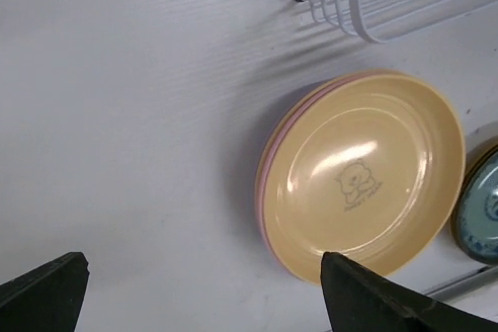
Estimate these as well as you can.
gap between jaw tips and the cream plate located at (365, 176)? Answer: About 28.9 centimetres from the cream plate located at (365, 176).
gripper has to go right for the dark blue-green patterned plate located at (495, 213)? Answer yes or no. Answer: yes
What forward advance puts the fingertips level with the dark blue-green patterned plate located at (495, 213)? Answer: Something like 20.1 centimetres.
